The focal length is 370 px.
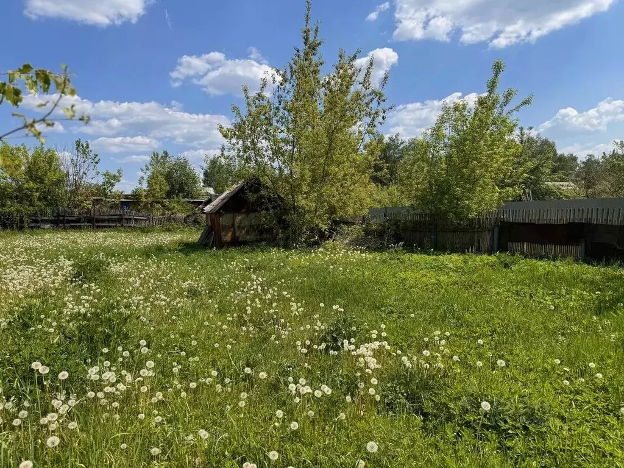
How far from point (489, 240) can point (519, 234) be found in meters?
1.09

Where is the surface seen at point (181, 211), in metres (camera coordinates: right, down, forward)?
(-12.94, -2.21, 37.28)

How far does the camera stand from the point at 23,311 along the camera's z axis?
16.9 ft

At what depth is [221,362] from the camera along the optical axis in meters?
4.61

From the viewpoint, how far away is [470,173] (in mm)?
14734

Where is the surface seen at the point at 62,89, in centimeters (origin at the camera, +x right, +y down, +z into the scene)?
(-104, -60, 157)

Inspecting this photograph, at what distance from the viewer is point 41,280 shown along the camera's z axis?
8781mm

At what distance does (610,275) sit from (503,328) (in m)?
5.20

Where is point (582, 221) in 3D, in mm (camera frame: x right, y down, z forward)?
(9098, -420, 12586)

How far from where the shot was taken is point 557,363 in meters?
4.34

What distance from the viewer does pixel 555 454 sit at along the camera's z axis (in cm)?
288

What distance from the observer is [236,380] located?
4.21 metres

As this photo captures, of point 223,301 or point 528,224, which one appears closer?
point 223,301

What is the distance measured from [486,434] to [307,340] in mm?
2432

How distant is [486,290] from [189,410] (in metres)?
6.91

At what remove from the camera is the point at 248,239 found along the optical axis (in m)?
19.7

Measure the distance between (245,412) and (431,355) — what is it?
257 cm

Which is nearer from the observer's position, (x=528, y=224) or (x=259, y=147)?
(x=528, y=224)

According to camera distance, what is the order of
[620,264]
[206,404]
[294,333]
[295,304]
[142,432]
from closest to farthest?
[142,432]
[206,404]
[294,333]
[295,304]
[620,264]

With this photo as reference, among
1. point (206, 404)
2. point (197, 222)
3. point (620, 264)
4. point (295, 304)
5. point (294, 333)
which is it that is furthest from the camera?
point (197, 222)

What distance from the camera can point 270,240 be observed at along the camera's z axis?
1981 centimetres

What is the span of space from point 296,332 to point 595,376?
3719mm

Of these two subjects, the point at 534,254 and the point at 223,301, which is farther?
the point at 534,254
